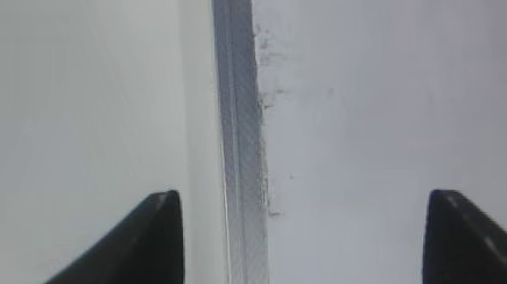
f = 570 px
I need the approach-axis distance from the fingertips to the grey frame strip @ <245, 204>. 11.3 cm
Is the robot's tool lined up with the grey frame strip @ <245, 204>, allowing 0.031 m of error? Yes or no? No
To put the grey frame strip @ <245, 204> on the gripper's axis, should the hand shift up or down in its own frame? Down
